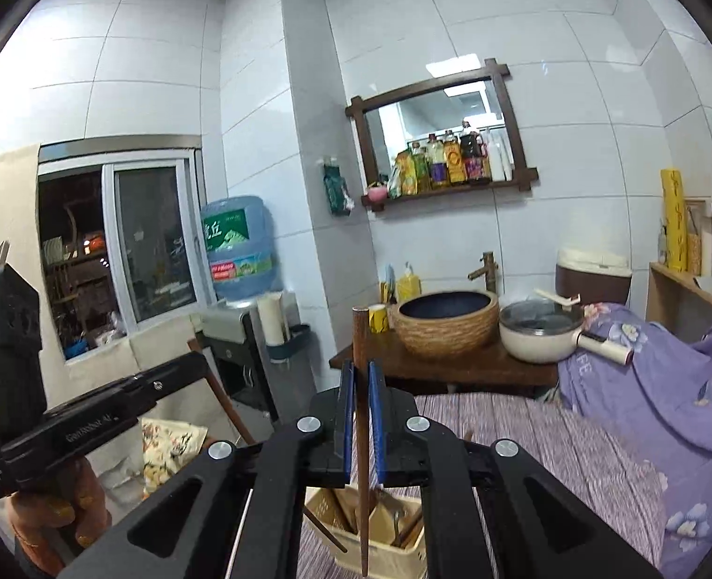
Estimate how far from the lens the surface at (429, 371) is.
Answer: The surface at (429, 371) sits about 84.7 centimetres away.
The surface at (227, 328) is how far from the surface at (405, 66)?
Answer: Best guess: 137.2 centimetres.
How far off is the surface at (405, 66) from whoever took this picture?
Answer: It's roughly 103.4 centimetres from the lens.
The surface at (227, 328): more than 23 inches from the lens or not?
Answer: yes
